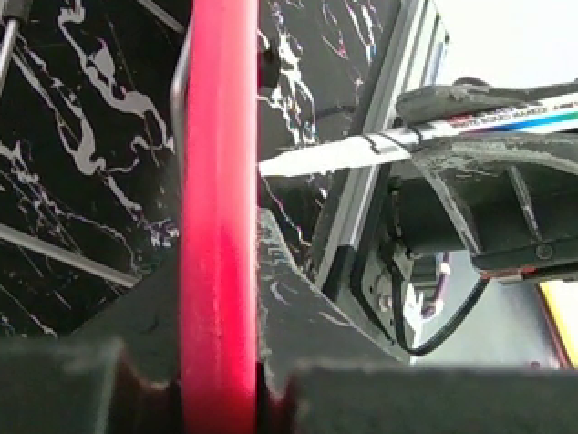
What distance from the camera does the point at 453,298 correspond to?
70.3 cm

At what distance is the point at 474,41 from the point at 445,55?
0.047m

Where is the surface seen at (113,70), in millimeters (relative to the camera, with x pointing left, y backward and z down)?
(88, -346, -74)

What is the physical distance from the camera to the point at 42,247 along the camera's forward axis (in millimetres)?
298

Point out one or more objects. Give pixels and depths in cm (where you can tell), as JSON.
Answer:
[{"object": "marker", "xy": [522, 113], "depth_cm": 22.4}, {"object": "wire stand", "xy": [42, 121]}]

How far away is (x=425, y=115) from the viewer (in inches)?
8.81

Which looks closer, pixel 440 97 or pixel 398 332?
pixel 440 97

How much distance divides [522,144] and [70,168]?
0.636ft

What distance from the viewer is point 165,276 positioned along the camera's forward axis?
0.106 m

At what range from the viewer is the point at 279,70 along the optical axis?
0.484m

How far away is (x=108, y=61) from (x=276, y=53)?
0.538ft

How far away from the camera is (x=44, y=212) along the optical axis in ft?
0.986

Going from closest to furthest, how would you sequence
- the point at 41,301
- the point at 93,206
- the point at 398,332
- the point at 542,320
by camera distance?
1. the point at 41,301
2. the point at 93,206
3. the point at 398,332
4. the point at 542,320

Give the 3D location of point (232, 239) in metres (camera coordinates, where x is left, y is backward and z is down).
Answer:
(0.005, -0.066, 0.002)

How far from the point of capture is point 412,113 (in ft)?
0.736

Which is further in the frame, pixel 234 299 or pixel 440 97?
pixel 440 97

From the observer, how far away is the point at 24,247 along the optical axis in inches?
11.41

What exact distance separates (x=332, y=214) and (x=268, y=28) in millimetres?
143
